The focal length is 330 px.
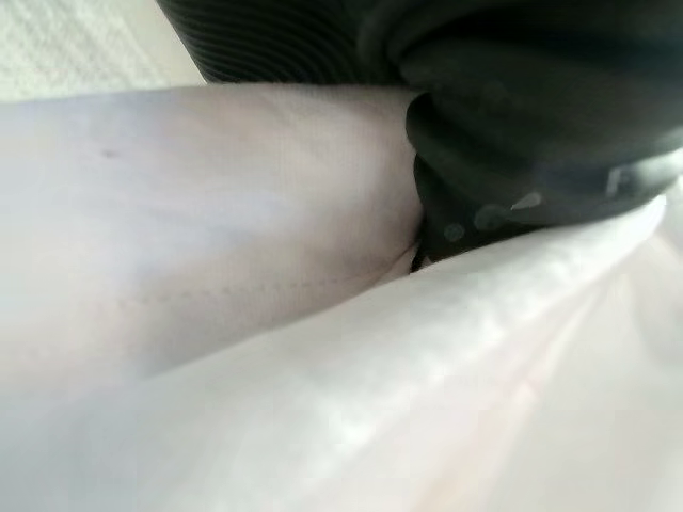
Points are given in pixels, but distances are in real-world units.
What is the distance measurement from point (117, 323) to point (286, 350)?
4.0 cm

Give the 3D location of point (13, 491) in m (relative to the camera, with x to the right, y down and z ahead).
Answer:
(-0.063, 0.041, 0.061)

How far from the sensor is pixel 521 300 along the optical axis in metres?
0.07

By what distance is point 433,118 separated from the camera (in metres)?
0.07

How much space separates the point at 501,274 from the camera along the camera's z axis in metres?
0.08

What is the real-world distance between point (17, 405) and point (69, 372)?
1.3 cm

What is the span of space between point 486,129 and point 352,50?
28mm

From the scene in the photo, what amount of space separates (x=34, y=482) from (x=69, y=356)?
24mm

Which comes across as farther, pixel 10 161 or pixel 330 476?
pixel 10 161

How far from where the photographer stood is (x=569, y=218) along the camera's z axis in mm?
77

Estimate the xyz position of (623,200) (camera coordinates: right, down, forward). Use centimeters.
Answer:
(5.8, -1.6, 7.0)

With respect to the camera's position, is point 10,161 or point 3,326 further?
point 10,161

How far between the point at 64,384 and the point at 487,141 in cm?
10.3

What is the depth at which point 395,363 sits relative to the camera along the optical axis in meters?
0.07

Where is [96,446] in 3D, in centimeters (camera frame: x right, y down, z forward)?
(-4.9, 3.4, 6.5)

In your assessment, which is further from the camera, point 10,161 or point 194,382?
point 10,161

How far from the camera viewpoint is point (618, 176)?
6.4 centimetres

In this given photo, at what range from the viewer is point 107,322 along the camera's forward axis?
7.6cm

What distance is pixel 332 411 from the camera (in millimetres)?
63

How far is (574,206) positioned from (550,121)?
2.5 centimetres

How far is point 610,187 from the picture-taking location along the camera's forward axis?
6.6 centimetres
